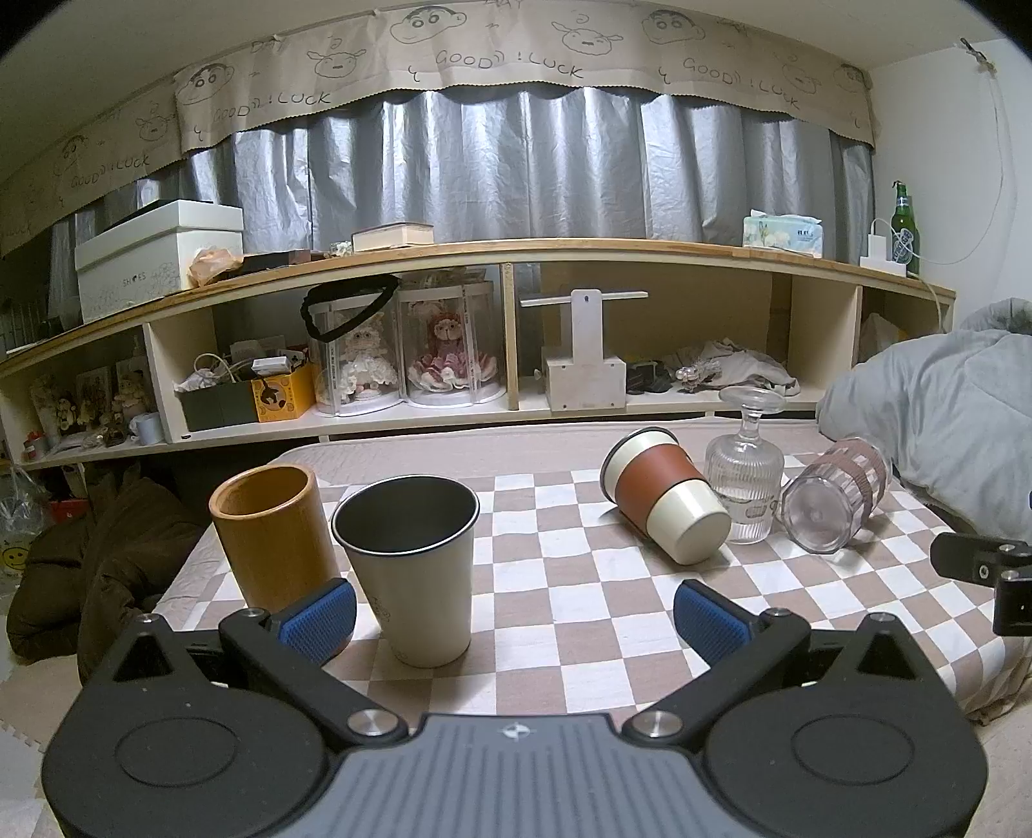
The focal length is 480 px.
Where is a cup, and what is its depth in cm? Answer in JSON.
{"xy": [403, 530], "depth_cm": 30.2}
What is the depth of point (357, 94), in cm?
78.2
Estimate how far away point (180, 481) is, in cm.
86.6
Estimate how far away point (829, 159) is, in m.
0.85
